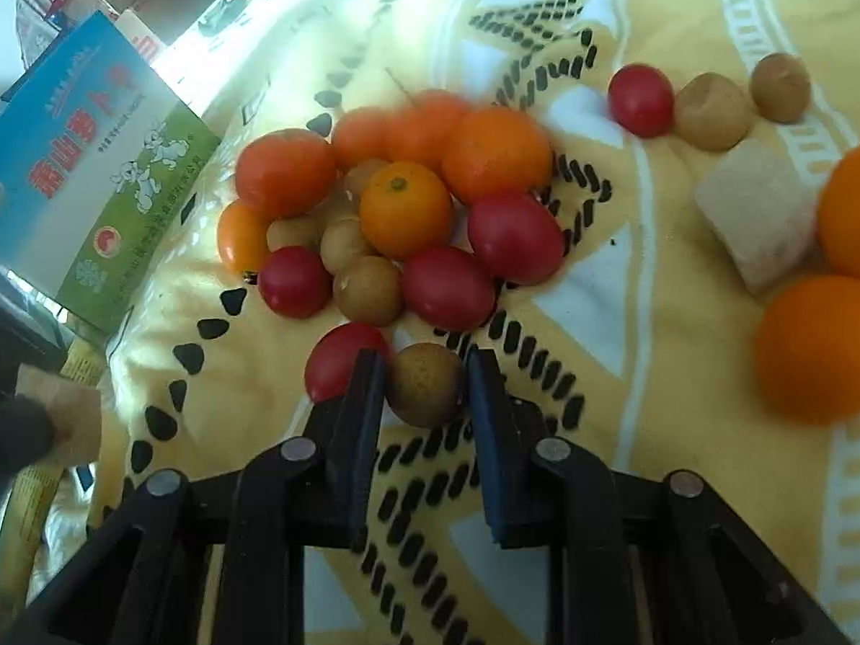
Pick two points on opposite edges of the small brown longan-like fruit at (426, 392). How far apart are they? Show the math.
Physical size ~ 2.3 cm
Endpoints: (426, 342), (426, 428)
Size in pixels = 428 - 342 = 86 px
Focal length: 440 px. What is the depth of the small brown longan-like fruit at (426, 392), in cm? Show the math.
Distance from the camera = focal length * physical size / size in pixels = 440 * 2.3 / 86 = 11.8 cm
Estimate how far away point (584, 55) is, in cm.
15.4
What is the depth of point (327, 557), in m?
0.104
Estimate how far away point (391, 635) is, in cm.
8.3
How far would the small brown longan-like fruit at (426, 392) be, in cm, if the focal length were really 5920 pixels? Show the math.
Distance from the camera = focal length * physical size / size in pixels = 5920 * 2.3 / 86 = 158.3 cm
